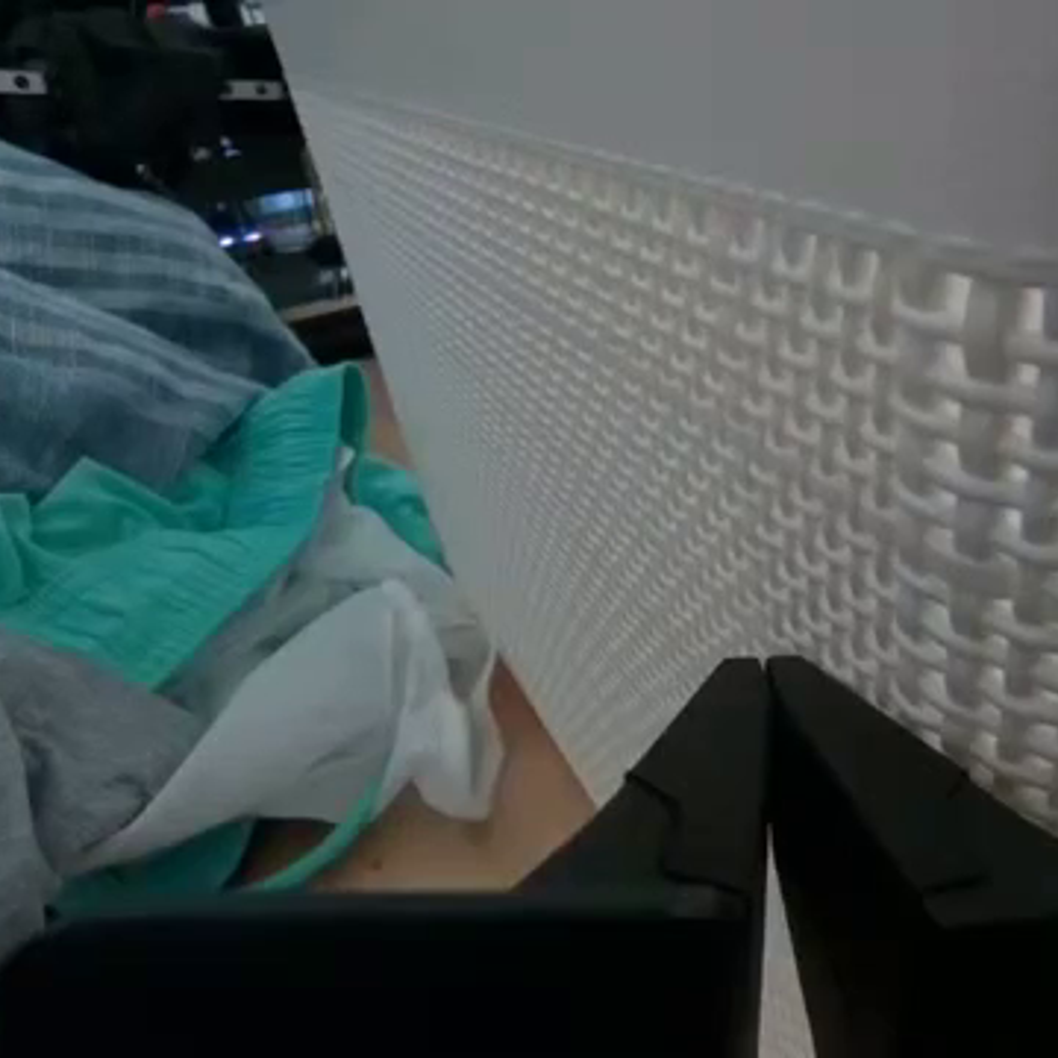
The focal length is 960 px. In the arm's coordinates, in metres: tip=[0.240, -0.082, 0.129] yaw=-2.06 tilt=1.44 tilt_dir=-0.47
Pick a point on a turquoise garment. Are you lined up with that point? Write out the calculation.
Turquoise garment: pixel (113, 568)
Spot straight below the gripper: (765, 695)
Error right in the picture: about -0.189 m
Error up in the picture: about 0.162 m
Picture right, in the arm's axes = (cos(yaw), sin(yaw)) = (cos(-2.06), sin(-2.06)) = (-0.470, -0.883)
Picture up, in the arm's axes = (-sin(yaw), cos(yaw)) = (0.883, -0.470)
Move = error right * picture right + error up * picture up = -0.189 * (-0.470, -0.883) + 0.162 * (0.883, -0.470) = (0.232, 0.091) m
Target = tip + move = (0.240, -0.082) + (0.232, 0.091) = (0.472, 0.009) m
Length of the move = sqrt(0.232^2 + 0.091^2) = 0.249 m
Lined up (within 0.02 m)? 0.249 >= 0.02, so no
